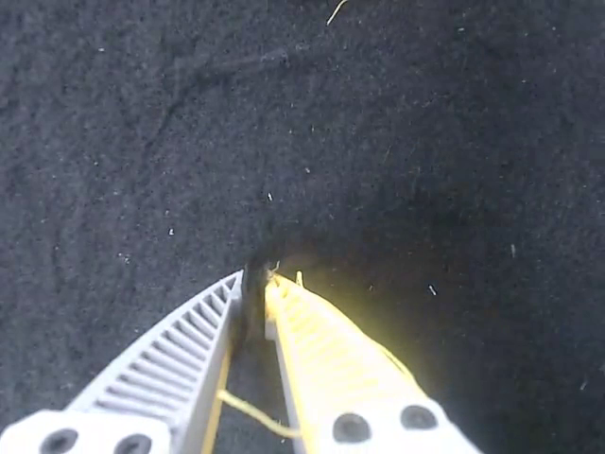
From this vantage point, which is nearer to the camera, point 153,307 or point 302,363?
point 302,363

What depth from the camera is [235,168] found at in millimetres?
147

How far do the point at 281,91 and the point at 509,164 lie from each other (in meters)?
0.081

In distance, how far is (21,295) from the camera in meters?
0.144

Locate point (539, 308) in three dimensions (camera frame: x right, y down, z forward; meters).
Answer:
(0.079, 0.028, 0.138)

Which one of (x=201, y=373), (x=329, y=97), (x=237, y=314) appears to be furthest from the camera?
(x=329, y=97)

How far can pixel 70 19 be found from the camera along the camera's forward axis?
157 millimetres

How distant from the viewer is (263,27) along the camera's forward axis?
15.3 cm

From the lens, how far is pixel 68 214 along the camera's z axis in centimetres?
14.7

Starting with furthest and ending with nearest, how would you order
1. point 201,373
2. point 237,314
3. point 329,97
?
point 329,97 → point 237,314 → point 201,373

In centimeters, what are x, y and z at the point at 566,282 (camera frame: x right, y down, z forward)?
(8.8, 1.9, 13.9)

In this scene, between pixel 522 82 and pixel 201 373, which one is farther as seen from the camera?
pixel 522 82

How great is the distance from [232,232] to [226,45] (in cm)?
6.6

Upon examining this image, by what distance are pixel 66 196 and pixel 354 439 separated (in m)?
0.123

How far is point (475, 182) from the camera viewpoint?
14.3cm

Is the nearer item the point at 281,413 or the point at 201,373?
the point at 201,373

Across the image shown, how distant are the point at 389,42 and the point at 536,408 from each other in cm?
12.9

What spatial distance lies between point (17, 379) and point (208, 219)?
3.18 inches

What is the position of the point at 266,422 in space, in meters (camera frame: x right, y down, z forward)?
(-0.008, 0.059, 0.127)

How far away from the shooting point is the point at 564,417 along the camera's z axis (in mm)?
133

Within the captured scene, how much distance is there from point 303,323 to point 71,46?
5.12 inches

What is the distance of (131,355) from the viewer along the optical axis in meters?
0.094

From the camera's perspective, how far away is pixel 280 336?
0.347ft
